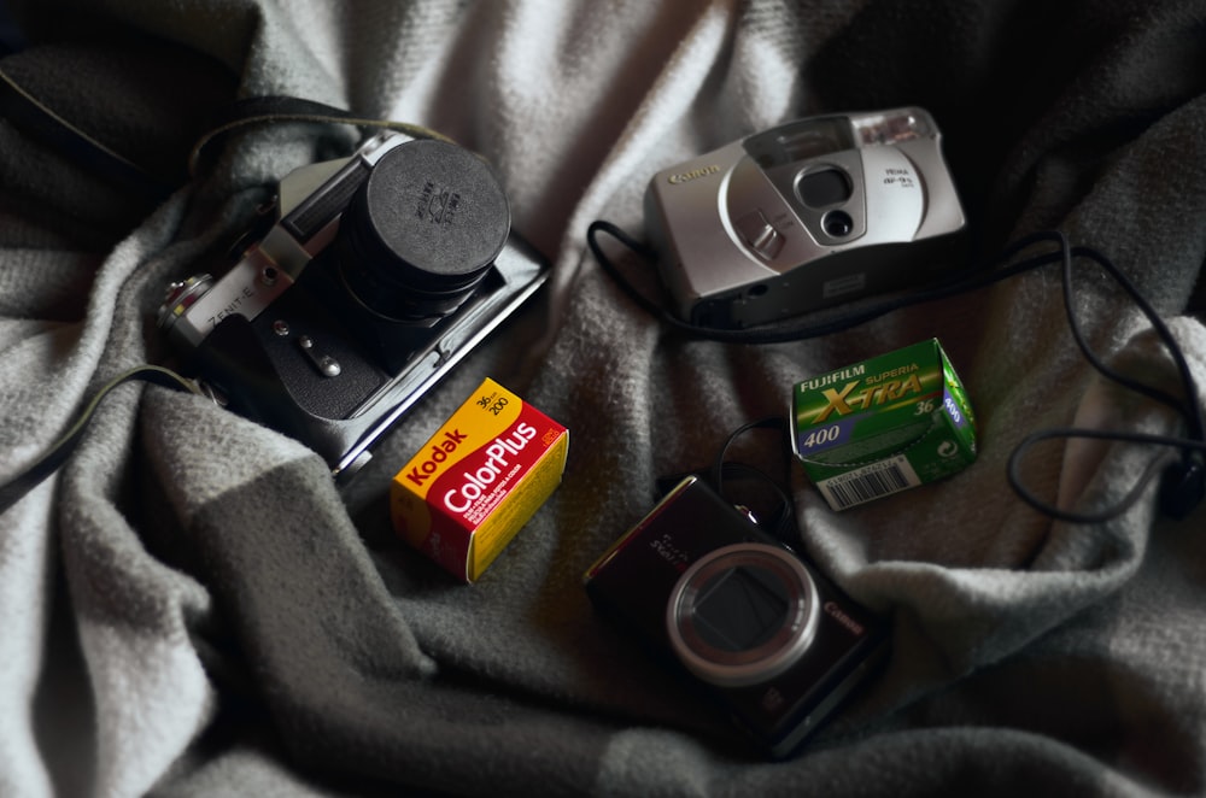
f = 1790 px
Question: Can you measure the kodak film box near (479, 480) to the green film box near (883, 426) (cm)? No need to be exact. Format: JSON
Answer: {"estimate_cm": 13}

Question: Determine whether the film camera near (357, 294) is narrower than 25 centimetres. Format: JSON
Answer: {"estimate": true}

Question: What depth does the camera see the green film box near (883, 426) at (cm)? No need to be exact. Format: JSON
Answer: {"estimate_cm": 56}

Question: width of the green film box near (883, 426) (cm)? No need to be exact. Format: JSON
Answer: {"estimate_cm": 6}

